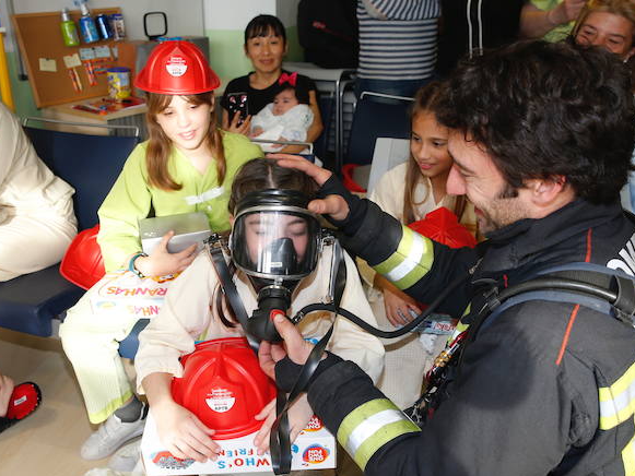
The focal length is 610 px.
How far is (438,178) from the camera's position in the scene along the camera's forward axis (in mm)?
2257

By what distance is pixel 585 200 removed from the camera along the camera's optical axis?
111 centimetres

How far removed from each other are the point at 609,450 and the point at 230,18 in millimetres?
4600

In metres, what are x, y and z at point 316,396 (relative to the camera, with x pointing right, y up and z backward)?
(0.00, -0.32, -1.21)

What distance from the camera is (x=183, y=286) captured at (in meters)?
1.69

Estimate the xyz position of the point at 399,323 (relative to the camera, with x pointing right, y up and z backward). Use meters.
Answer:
(0.27, -0.29, -2.07)

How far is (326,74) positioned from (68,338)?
2834 millimetres

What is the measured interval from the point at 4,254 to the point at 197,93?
1041 mm

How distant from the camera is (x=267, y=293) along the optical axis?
1.42 meters

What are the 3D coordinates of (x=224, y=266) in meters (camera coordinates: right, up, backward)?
(-0.23, -0.07, -1.51)

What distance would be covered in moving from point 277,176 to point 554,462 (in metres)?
0.96

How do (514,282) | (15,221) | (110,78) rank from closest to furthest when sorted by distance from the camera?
(514,282), (15,221), (110,78)

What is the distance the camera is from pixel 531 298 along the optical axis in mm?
1013

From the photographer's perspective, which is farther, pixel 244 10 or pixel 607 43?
pixel 244 10

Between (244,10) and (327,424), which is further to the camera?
(244,10)

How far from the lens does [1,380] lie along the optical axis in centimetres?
243

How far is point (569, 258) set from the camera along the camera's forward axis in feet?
3.53

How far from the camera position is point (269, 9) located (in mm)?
4738

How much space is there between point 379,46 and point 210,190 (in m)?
1.75

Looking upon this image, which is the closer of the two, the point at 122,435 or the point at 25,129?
the point at 122,435

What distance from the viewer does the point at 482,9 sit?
10.4ft

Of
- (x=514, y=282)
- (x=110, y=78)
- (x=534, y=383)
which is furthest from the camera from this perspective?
(x=110, y=78)

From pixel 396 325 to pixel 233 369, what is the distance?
781 mm
